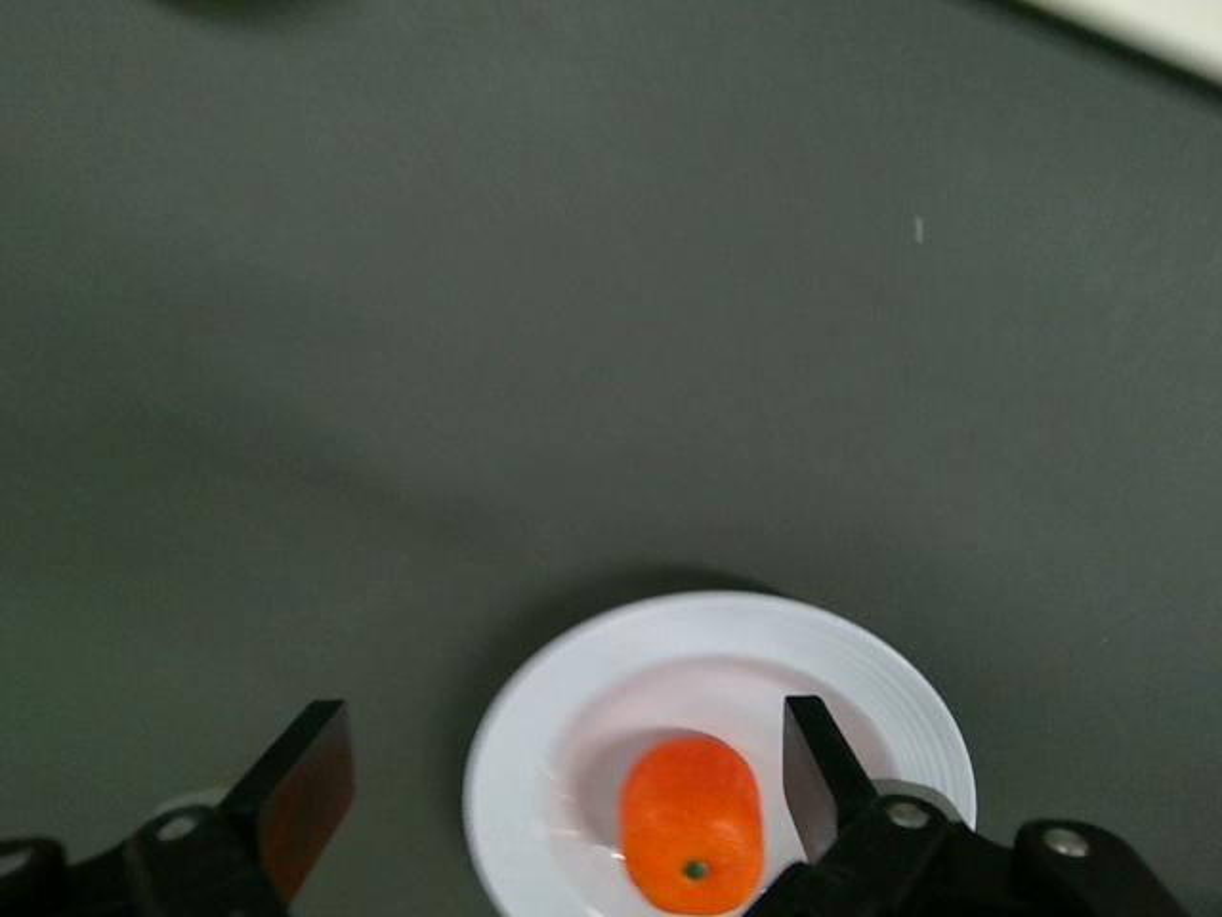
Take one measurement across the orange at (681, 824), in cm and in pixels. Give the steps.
True span ≈ 5.7 cm
Opposite edges: (619, 824), (762, 824)
Span in the image = 762 - 619 = 143 px
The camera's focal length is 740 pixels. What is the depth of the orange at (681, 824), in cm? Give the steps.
Distance = focal length * true span / span in the image = 740 * 5.7 / 143 = 29.5 cm
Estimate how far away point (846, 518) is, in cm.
31.1
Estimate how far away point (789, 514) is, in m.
0.312
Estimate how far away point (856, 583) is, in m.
0.318
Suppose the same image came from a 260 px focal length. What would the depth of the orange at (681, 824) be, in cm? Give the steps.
Distance = focal length * true span / span in the image = 260 * 5.7 / 143 = 10.4 cm
